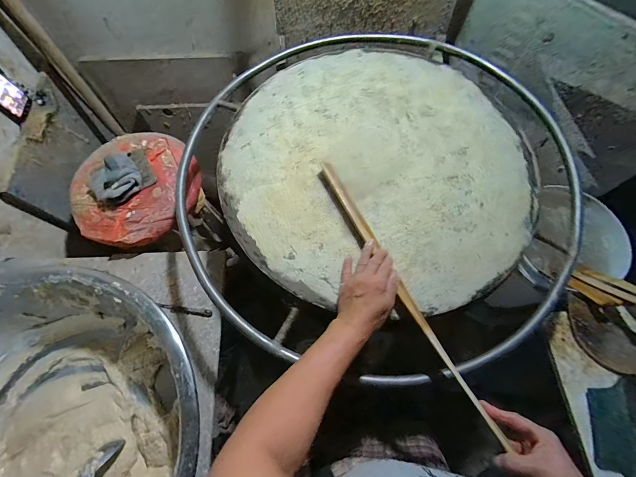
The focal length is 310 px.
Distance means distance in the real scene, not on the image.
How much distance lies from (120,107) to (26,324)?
0.746 m

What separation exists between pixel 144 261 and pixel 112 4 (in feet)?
2.309

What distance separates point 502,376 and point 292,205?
59.4 centimetres

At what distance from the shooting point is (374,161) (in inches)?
24.75

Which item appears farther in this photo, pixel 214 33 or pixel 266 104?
pixel 214 33

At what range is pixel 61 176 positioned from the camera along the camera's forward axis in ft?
3.018

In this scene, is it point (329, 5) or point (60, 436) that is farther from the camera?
point (329, 5)

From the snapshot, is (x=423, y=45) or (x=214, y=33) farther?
(x=214, y=33)

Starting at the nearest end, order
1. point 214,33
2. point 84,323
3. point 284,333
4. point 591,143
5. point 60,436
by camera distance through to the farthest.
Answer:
1. point 284,333
2. point 60,436
3. point 84,323
4. point 591,143
5. point 214,33

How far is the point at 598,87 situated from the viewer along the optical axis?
749 millimetres

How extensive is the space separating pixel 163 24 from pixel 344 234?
844 millimetres

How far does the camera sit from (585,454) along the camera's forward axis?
594 millimetres

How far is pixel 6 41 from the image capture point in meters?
0.813

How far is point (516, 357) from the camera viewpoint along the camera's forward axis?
65.9cm

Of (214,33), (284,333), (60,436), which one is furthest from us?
(214,33)

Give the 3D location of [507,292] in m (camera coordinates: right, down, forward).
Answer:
(0.494, 0.141, 0.811)

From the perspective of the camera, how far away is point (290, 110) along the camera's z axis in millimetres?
687

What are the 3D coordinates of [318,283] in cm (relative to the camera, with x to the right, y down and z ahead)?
(0.2, 7.7, 53.6)

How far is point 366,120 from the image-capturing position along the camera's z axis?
2.193 feet

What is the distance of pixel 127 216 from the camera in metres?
0.751

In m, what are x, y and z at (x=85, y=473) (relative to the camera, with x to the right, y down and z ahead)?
(-0.408, 0.413, 0.545)

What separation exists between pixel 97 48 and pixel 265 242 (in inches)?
34.23

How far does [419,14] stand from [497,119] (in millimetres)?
457
